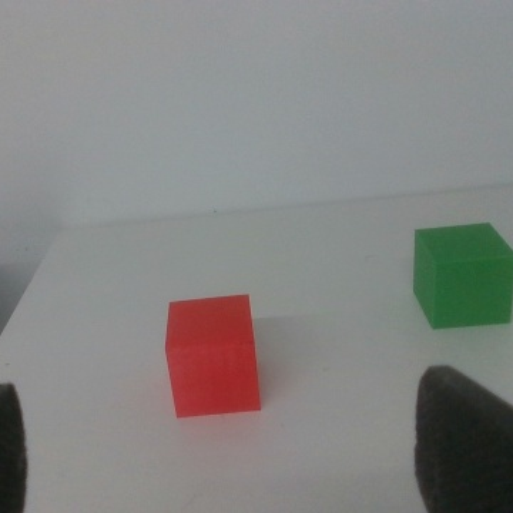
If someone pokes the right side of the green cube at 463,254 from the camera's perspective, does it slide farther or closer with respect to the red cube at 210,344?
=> closer
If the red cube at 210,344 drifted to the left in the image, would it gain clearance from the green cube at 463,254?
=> yes
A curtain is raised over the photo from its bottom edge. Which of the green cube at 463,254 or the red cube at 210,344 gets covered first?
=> the red cube
